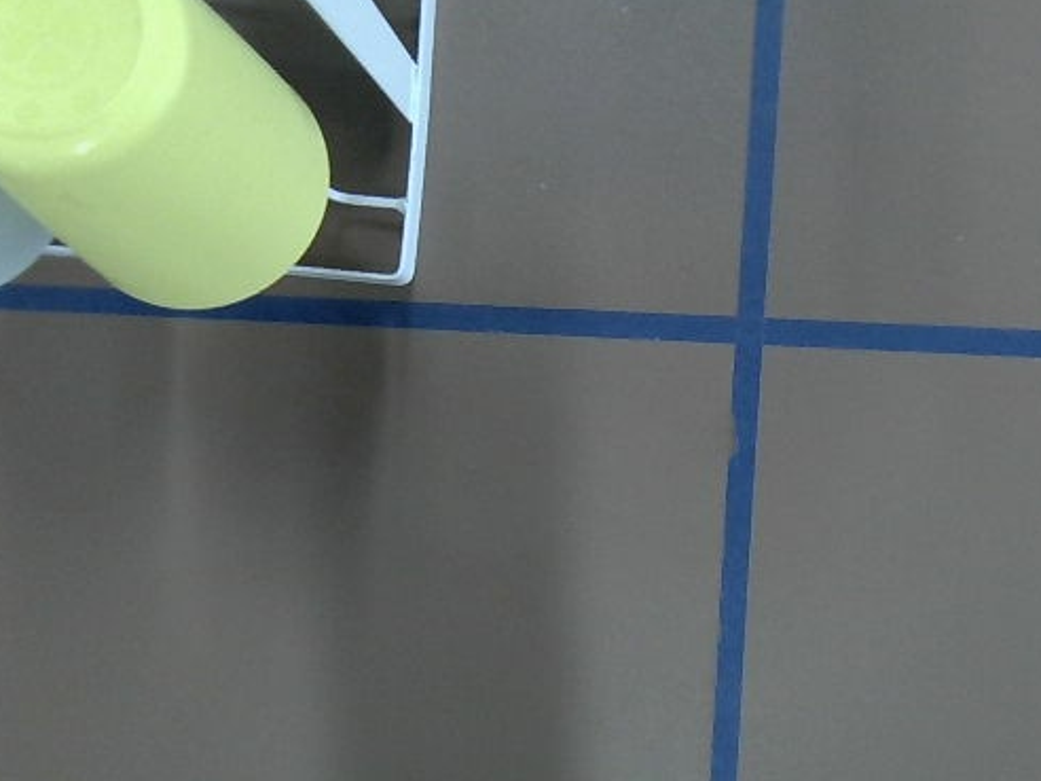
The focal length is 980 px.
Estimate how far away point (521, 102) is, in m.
0.352
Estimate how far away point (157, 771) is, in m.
0.368
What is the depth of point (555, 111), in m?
0.352
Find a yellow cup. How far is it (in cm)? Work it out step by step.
Pixel: (108, 100)
Edges: (29, 210), (214, 12)
Size in the image = √((214 - 29)² + (210 - 12)²) = 271 px
Physical size ≈ 6.0 cm
Depth = focal length · physical size / size in the image = 980 · 6.0 / 271 = 21.7 cm
